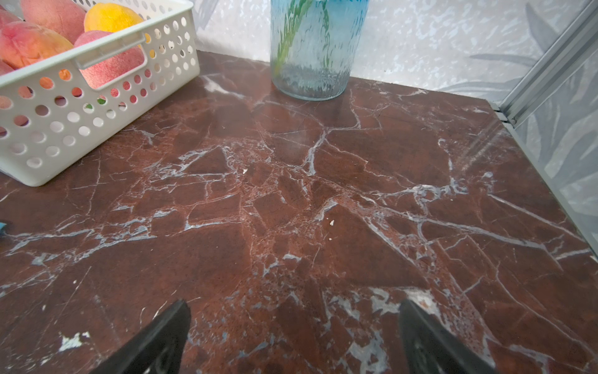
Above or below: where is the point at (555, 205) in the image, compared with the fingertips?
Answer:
Above.
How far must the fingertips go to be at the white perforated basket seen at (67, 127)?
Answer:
254 mm.
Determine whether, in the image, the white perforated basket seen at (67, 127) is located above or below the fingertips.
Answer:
Above.
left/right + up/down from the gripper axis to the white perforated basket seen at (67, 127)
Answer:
Left: 211 mm / up: 48 mm.
